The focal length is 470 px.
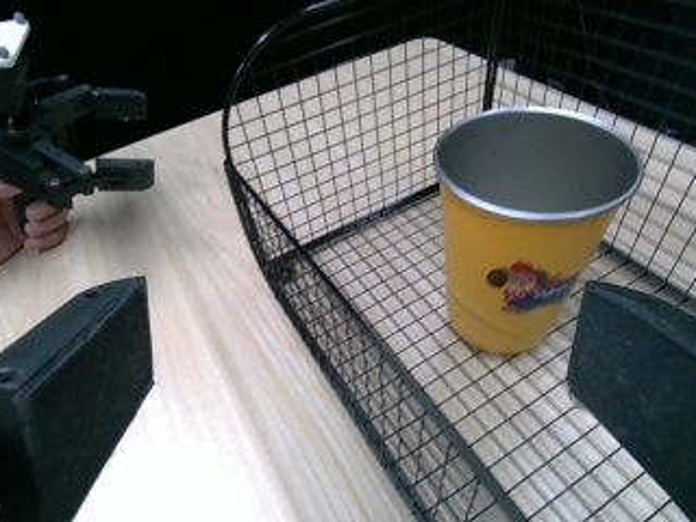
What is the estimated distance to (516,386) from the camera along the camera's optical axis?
0.265 m

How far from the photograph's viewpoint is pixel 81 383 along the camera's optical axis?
66 millimetres

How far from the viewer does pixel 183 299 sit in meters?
0.337

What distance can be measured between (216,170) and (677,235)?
1.237ft

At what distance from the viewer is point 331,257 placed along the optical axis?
0.351m

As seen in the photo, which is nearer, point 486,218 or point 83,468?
point 83,468

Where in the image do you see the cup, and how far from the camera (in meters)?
[531,233], 0.195 meters

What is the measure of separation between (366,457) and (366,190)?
229 mm

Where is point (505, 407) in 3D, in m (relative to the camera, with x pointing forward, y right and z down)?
(0.257, 0.083, 0.078)

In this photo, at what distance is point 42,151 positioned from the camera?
31.0 cm

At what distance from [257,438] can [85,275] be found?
0.210 metres

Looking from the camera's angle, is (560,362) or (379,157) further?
(379,157)

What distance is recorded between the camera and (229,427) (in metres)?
0.265

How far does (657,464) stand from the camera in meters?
0.077

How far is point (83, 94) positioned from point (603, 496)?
440 millimetres

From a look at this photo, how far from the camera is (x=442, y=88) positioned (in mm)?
522

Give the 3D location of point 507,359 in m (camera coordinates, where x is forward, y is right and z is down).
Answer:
(0.277, 0.090, 0.056)

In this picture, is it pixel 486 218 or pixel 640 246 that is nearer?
pixel 486 218
